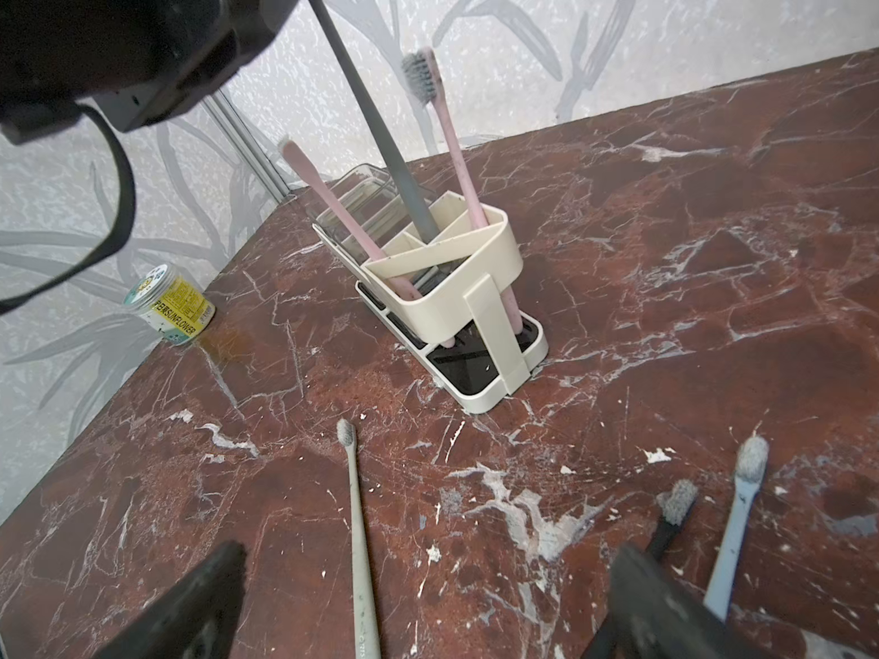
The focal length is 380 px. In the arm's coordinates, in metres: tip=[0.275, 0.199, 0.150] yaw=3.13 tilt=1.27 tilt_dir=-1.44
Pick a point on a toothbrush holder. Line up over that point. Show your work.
Toothbrush holder: pixel (480, 256)
Spot straight below the gripper: (548, 647)
Error right in the image ≈ 0.020 m (measured parallel to the ground, though from here the point appears left of the landing spot)
Error up in the image ≈ 0.148 m
Image right, in the arm's axes = (cos(yaw), sin(yaw)) = (cos(3.13), sin(3.13)) = (-1.000, 0.012)
Image up, in the arm's axes = (-sin(yaw), cos(yaw)) = (-0.012, -1.000)
Move = error right × image right + error up × image up = 0.020 × (-1.000, 0.012) + 0.148 × (-0.012, -1.000) = (-0.022, -0.148) m
Goal = tip + move = (0.275, 0.199) + (-0.022, -0.148) = (0.253, 0.051) m
Length of the move = √((-0.022)² + (-0.148)²) = 0.150 m
Already lined up (within 0.02 m)? 0.150 ≥ 0.02, so no
